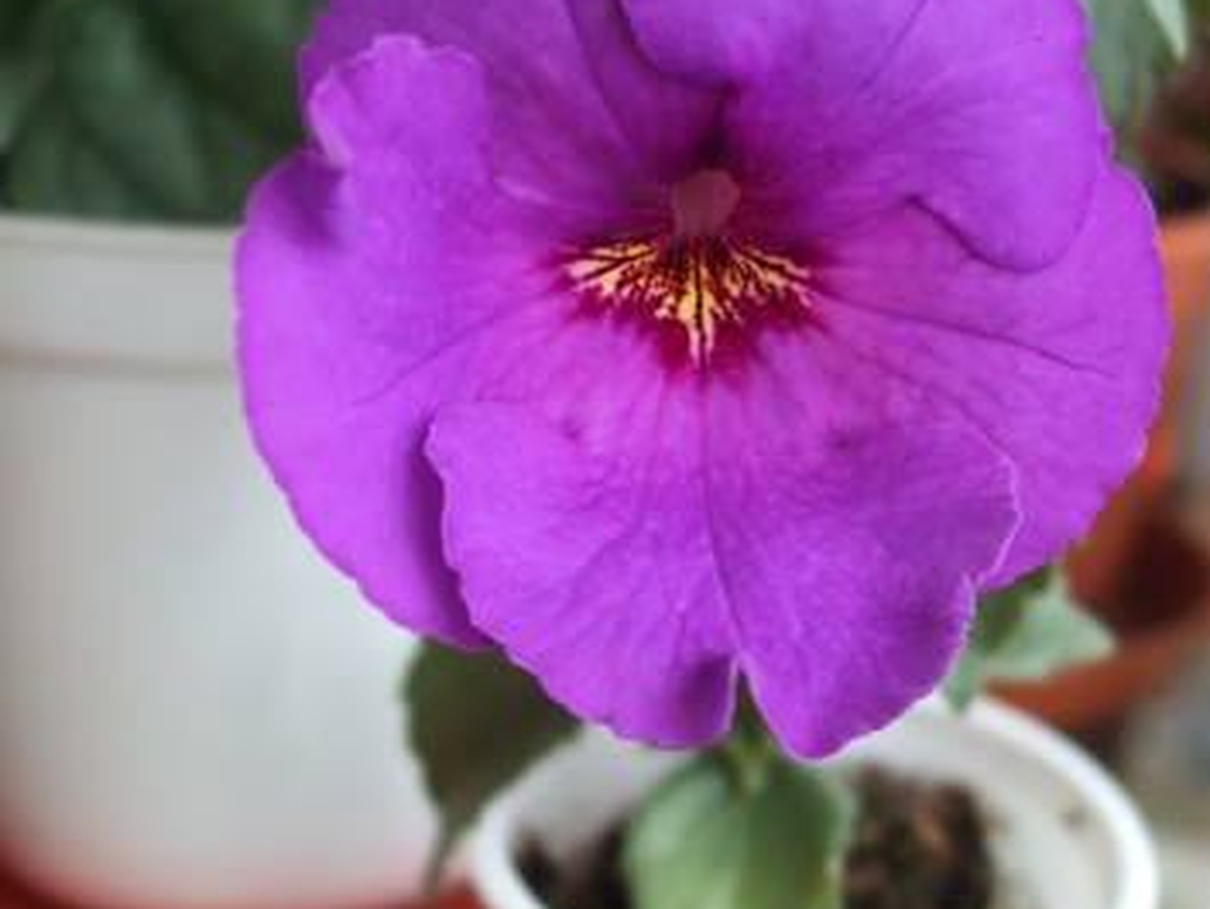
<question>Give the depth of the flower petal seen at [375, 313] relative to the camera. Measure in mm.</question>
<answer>219 millimetres.</answer>
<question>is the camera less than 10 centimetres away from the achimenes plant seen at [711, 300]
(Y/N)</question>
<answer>N.</answer>
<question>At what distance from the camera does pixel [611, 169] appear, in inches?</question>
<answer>9.0 inches.</answer>
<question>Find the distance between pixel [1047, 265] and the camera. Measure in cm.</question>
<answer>22.5 centimetres.</answer>
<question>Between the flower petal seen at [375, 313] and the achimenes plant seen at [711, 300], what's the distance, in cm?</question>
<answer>3.2 centimetres.</answer>
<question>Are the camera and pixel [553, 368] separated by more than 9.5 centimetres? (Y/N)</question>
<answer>Y.</answer>
